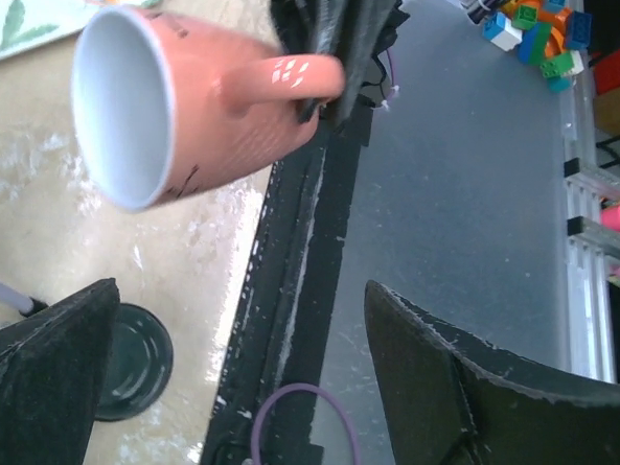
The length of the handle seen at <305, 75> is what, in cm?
Roughly 4.4 cm.
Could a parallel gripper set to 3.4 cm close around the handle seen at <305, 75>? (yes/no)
Yes.
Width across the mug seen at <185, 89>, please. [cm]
Roughly 6.9 cm.
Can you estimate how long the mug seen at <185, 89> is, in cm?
Roughly 9.9 cm.
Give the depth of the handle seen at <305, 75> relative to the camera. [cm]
Roughly 15.0 cm.
